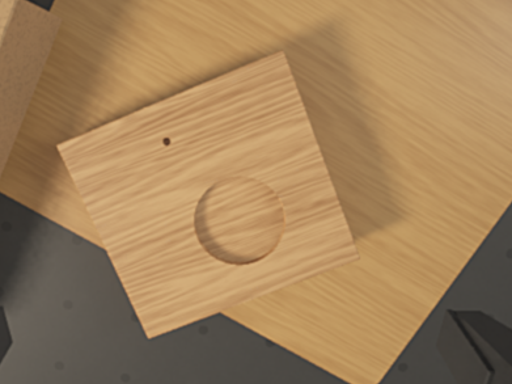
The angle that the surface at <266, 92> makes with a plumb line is 90°.
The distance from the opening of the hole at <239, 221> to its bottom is 0.5 centimetres.
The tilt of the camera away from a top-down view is 13°.
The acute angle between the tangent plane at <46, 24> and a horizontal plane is 90°.
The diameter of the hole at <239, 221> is 4.7 centimetres.
